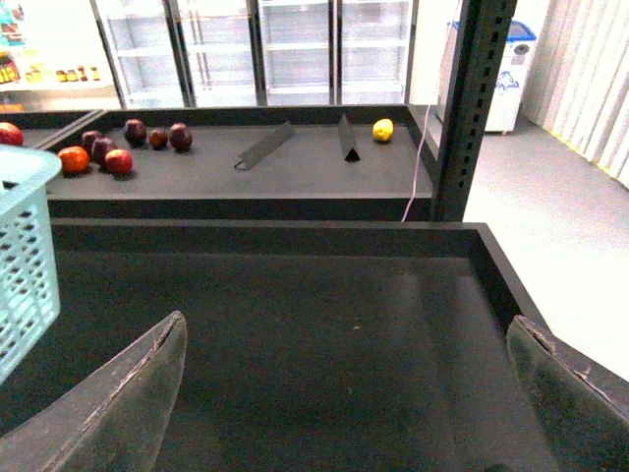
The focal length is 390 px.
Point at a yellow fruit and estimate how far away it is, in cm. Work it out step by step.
Location: (382, 129)
Edge pixels: (383, 118), (383, 143)
Size in the image = 143 - 118 = 25 px
True size ≈ 8.7 cm
Depth = focal length * true size / size in the image = 390 * 8.7 / 25 = 135.7 cm
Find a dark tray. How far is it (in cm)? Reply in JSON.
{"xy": [296, 325], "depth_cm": 65.0}
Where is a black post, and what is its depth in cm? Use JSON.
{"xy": [472, 109], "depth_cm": 66.0}
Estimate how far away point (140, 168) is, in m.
1.211
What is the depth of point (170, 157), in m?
1.281
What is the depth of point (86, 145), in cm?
126.8
